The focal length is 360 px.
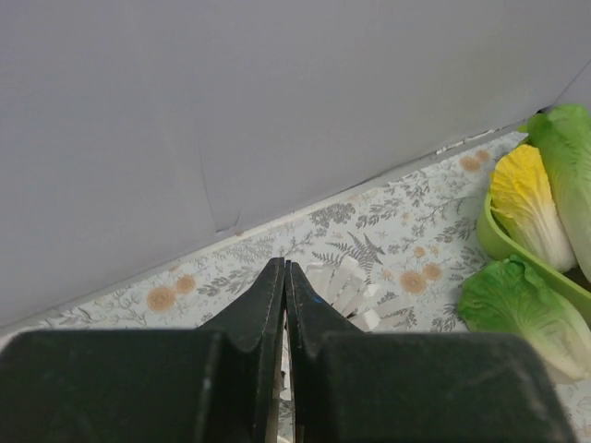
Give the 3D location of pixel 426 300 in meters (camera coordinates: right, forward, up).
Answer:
(0.214, 0.560, -0.117)

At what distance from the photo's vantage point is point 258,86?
1.272ft

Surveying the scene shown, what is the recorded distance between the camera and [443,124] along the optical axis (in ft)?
2.135

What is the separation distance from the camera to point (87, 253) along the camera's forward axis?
0.476 meters

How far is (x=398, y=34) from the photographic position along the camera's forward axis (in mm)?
421

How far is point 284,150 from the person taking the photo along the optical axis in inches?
19.66

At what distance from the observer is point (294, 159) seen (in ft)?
1.728

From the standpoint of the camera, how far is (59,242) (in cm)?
43.5

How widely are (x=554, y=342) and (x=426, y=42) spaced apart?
0.419m

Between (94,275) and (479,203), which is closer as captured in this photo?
(94,275)

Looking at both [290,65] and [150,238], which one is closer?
[290,65]

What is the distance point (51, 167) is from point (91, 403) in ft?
1.280

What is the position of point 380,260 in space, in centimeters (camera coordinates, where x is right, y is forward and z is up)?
(15.0, 58.8, -5.8)

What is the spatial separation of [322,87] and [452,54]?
21.1cm

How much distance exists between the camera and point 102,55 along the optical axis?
0.287m

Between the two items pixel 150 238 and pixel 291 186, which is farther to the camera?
pixel 291 186

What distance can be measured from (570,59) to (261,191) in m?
0.642
